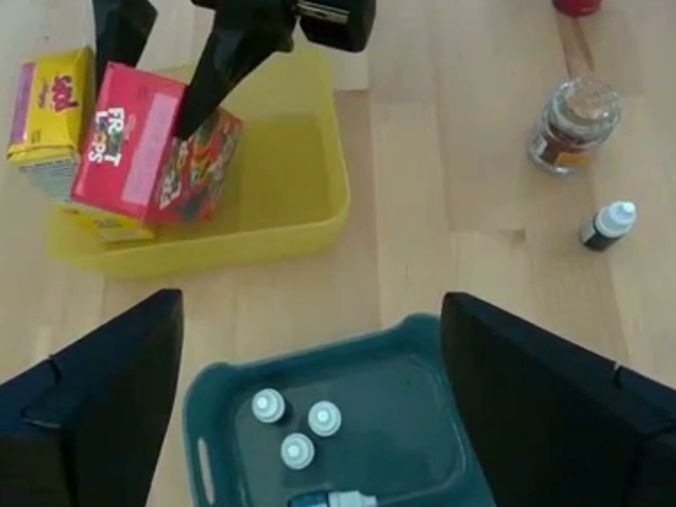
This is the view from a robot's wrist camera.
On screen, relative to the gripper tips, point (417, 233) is higher.
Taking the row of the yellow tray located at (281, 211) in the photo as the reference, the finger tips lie below it.
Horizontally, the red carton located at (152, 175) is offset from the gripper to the left.
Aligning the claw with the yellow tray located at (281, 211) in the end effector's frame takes 0.005 m to the right and 0.078 m down.
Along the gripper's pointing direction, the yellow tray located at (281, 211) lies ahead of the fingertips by 0.281 m.
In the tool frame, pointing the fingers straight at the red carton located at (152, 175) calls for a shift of 0.061 m to the left and 0.021 m down.
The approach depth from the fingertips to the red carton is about 0.170 m.
